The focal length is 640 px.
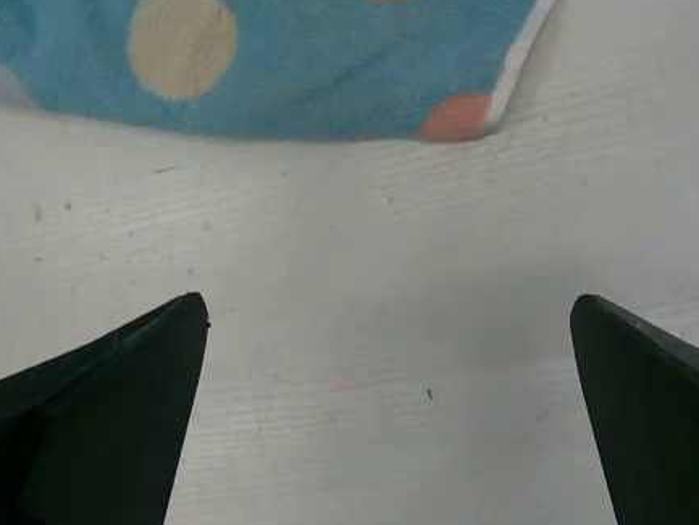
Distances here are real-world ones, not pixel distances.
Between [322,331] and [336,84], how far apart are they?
0.099 m

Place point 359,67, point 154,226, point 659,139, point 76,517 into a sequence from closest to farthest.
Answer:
point 76,517, point 659,139, point 359,67, point 154,226

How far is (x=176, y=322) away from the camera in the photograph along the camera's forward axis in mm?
132

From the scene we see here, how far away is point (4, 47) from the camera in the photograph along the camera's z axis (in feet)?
0.882

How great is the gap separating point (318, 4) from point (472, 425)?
177 mm

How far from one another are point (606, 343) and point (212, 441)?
0.629ft

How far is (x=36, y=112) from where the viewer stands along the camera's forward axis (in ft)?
0.921

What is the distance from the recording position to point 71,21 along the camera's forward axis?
0.869 feet

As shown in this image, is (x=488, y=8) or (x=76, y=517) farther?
(x=488, y=8)

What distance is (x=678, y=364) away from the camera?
98 mm

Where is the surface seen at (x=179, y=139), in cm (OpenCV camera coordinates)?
(-7.0, -5.1, 26.8)

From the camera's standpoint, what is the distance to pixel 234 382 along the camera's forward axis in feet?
0.881

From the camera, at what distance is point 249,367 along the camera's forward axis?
0.875 ft

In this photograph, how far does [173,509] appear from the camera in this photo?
0.914 feet

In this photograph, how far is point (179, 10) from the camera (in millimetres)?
261

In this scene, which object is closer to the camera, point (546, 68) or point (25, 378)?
point (25, 378)

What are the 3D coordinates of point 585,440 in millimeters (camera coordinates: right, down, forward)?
(90, 68, 238)

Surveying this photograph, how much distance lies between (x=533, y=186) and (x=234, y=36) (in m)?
0.134

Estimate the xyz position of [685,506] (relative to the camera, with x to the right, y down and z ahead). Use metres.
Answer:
(0.050, 0.036, 0.092)

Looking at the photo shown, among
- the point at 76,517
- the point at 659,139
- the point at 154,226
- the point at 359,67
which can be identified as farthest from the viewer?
the point at 154,226

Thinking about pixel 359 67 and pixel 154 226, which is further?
pixel 154 226

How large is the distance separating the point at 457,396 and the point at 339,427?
0.049m

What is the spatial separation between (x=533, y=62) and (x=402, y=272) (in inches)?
3.73
